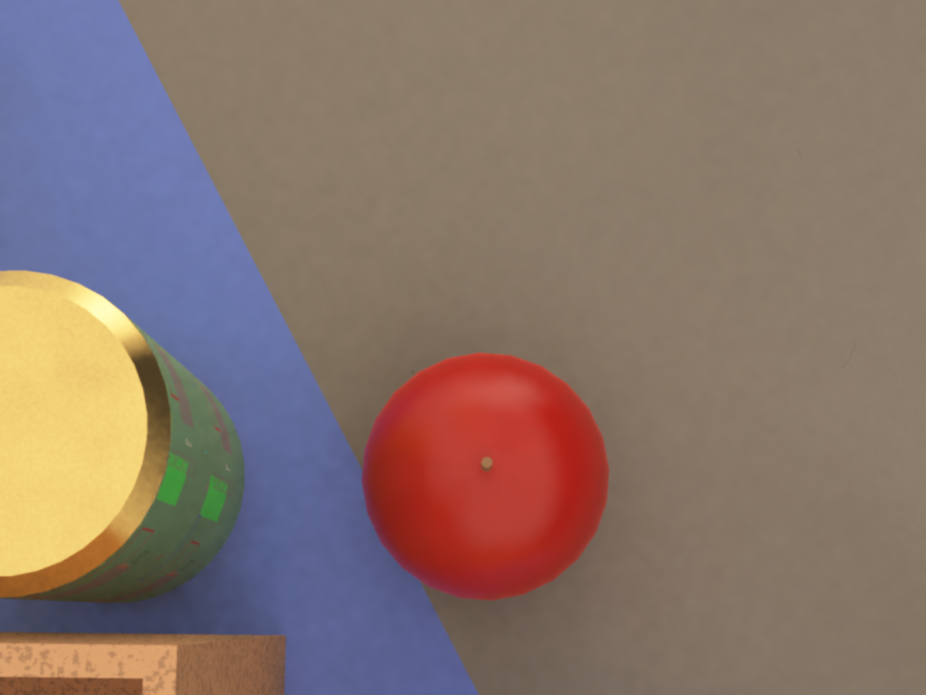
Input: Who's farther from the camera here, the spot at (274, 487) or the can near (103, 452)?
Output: The spot at (274, 487).
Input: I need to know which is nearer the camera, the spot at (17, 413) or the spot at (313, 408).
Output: The spot at (17, 413).
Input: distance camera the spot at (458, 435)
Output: 40.2 centimetres.
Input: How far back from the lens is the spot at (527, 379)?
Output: 41.3 centimetres.
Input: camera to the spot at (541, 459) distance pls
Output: 40.2 centimetres.
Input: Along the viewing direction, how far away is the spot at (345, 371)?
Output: 46.1 centimetres.
